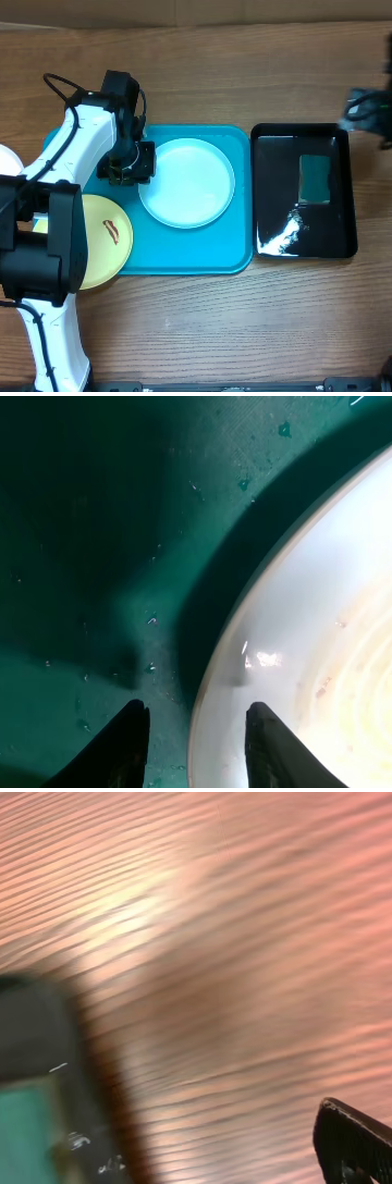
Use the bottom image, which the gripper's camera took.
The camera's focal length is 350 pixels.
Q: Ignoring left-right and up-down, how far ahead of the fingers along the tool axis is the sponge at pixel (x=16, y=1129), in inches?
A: Around 3.8 inches.
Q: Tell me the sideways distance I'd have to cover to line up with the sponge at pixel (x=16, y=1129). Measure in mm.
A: 83 millimeters left.
